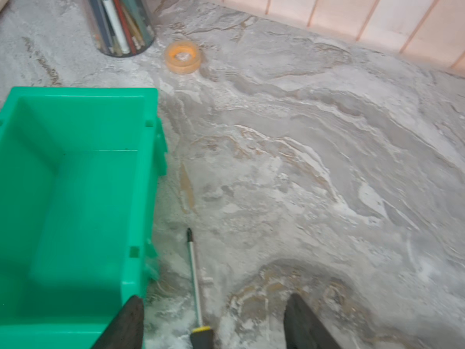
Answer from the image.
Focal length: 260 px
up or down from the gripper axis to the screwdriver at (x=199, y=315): down
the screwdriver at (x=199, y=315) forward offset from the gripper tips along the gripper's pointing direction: 7.1 cm
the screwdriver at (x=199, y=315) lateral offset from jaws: left: 1.0 cm
